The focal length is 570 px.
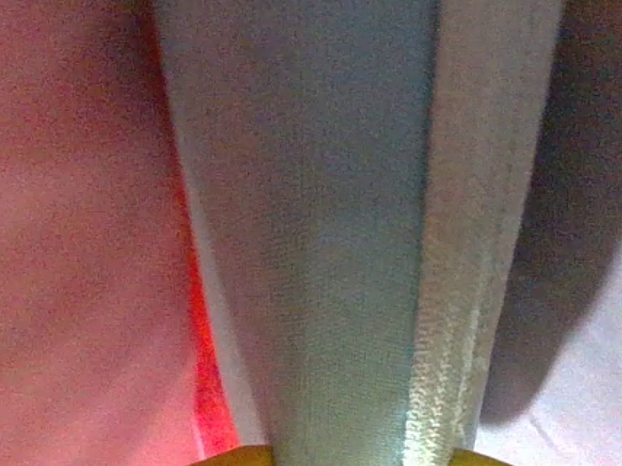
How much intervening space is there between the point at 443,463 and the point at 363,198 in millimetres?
42

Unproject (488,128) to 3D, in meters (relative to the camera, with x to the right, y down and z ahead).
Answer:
(0.020, -0.012, 0.065)

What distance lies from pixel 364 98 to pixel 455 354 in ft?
0.12

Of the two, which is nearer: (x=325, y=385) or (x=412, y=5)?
(x=412, y=5)

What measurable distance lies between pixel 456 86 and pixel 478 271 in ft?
0.08

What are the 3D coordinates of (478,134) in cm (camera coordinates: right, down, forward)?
(1.9, -1.1, 6.5)

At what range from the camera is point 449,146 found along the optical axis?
6.5 centimetres

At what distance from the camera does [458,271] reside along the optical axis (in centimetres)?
7.1

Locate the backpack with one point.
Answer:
[15, 182]

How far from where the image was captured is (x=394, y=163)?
6.7 centimetres

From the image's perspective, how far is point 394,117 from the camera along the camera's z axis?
6.5 centimetres

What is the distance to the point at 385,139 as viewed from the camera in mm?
66

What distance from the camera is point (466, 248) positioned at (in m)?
0.07

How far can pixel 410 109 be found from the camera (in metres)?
0.07

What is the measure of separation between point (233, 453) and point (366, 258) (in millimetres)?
38

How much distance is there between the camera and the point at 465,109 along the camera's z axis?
0.208ft
